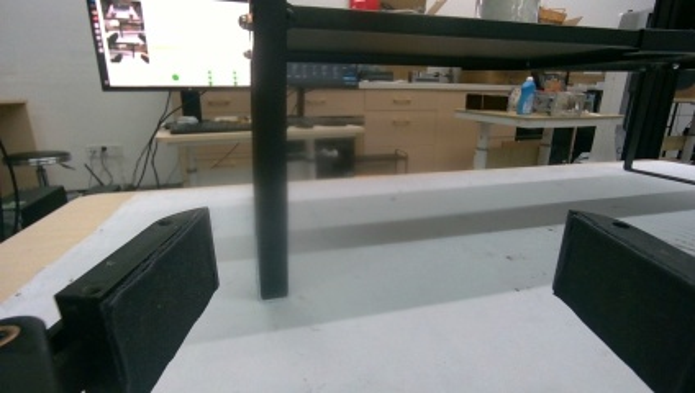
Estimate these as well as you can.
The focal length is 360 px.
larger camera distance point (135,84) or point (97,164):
Point (97,164).
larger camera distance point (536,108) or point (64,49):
Point (64,49).
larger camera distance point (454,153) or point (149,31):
Point (454,153).
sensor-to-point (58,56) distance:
2.53 metres.
